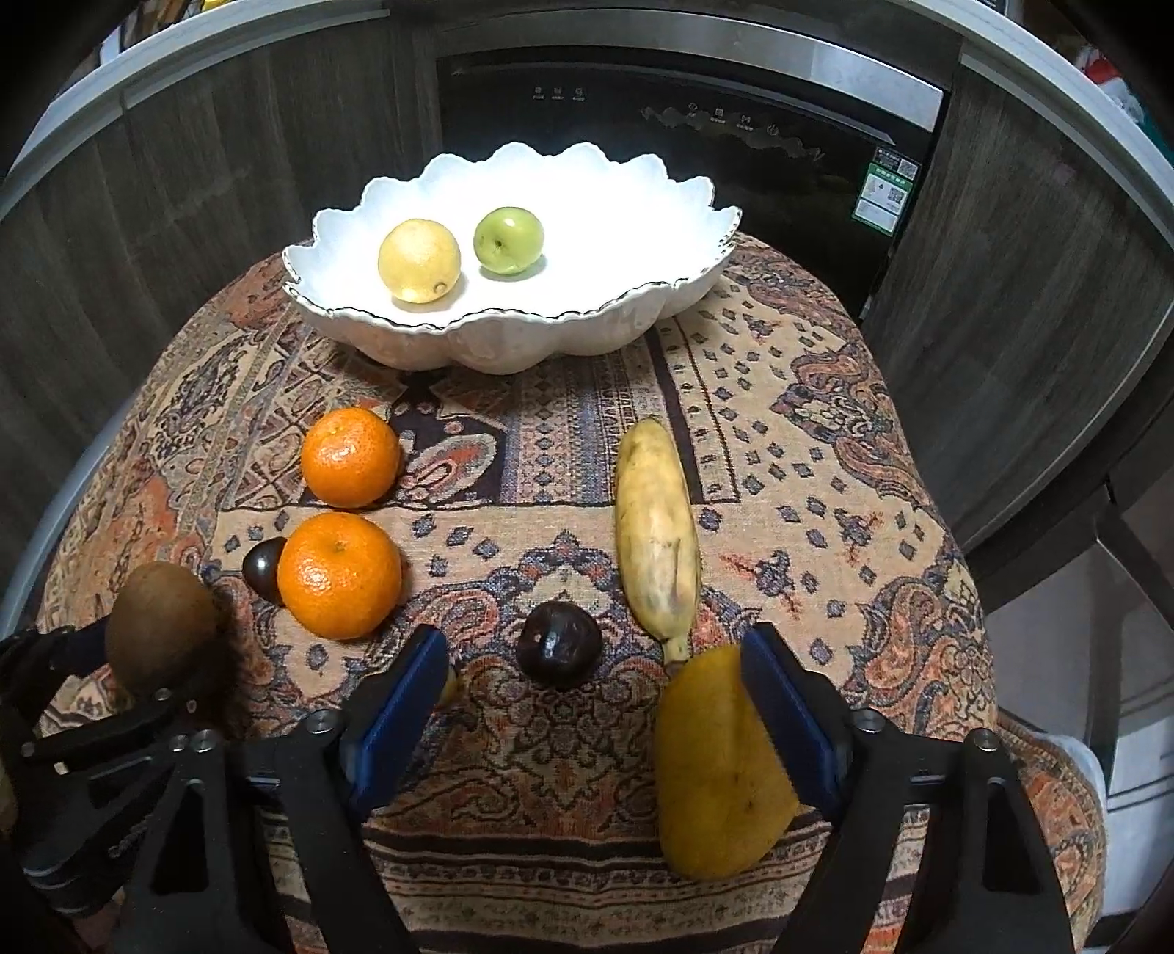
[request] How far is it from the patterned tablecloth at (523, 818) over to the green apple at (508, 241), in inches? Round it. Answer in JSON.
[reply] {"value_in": 12}
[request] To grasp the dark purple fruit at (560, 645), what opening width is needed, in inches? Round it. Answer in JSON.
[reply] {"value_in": 1}
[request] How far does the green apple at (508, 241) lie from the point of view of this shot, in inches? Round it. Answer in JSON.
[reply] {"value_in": 10}
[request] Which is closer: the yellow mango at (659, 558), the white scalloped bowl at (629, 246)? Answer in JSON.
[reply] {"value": "yellow mango"}
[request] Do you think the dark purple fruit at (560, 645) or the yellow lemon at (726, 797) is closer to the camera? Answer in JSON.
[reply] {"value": "yellow lemon"}
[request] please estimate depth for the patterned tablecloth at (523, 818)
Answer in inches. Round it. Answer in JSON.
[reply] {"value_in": 5}
